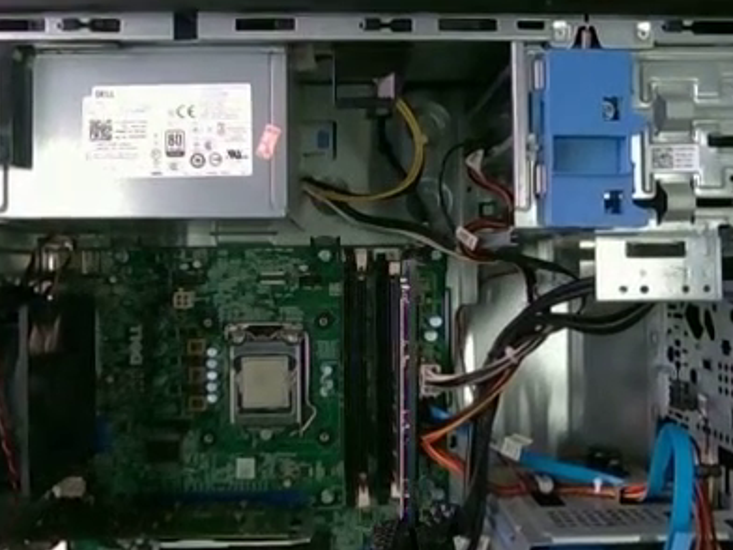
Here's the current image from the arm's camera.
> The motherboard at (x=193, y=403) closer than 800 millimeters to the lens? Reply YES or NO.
YES
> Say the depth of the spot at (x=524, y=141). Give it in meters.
0.339 meters
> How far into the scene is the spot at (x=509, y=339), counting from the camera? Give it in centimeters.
43.7 centimeters
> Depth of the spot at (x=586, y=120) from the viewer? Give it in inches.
13.2 inches
